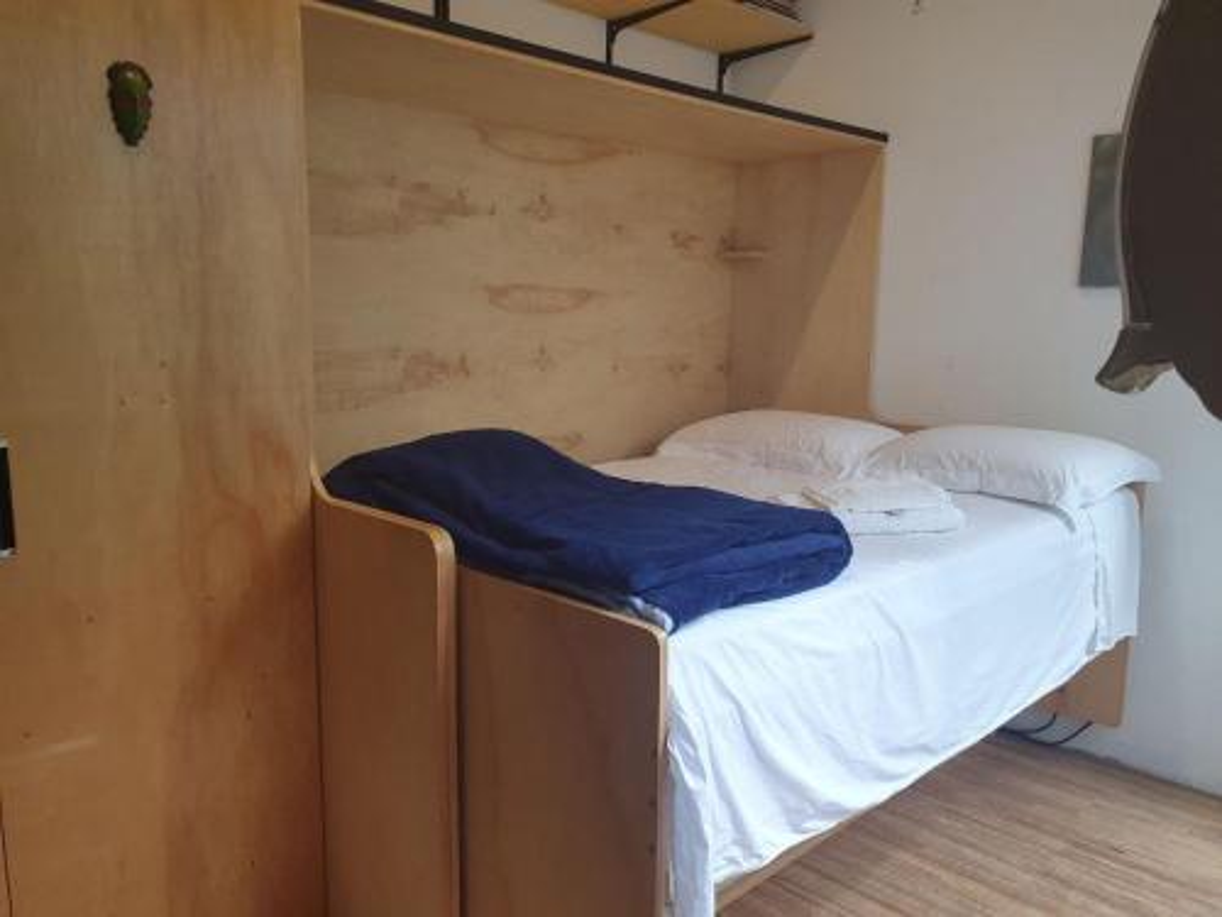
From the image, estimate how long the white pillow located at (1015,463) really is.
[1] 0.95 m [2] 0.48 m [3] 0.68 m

3

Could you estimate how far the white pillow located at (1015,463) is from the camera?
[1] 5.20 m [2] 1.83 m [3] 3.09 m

3

